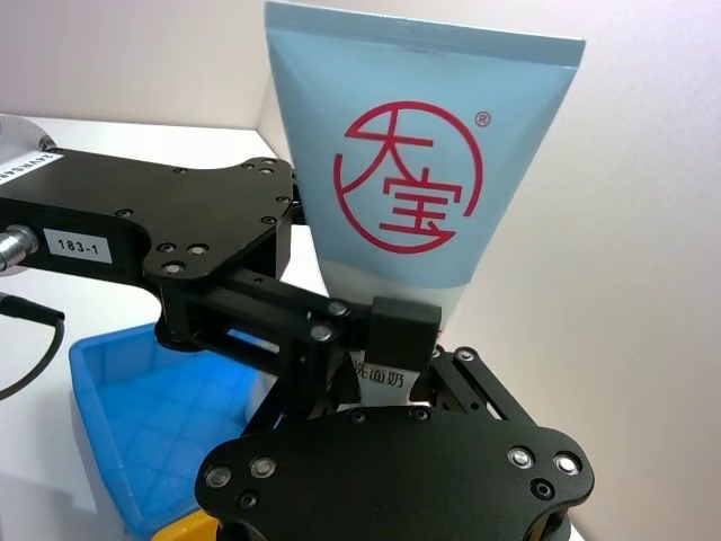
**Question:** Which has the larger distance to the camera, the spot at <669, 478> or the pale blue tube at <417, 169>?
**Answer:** Between the spot at <669, 478> and the pale blue tube at <417, 169>, the object deeper in the scene is the spot at <669, 478>.

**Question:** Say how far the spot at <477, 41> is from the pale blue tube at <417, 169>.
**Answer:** The spot at <477, 41> and the pale blue tube at <417, 169> sit about 3.4 cm from each other.

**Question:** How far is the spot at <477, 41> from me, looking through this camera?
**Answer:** In camera coordinates, the spot at <477, 41> has a depth of 10.6 cm.

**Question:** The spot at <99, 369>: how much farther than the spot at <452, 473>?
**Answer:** Subtracting the depth of the spot at <452, 473> from that of the spot at <99, 369> gives 30.6 cm.

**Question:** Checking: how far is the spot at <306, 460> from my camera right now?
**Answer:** Looking through the camera, the spot at <306, 460> is about 11.0 cm away.

